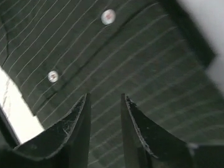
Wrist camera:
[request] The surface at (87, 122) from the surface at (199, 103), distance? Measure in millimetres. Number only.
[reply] 108
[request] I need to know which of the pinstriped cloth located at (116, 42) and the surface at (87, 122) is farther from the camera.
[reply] pinstriped cloth located at (116, 42)
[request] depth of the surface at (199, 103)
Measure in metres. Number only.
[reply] 0.195
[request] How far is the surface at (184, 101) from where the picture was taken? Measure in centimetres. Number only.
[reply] 19.7
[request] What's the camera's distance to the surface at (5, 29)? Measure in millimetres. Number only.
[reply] 294
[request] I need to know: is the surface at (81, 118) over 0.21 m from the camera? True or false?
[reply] false
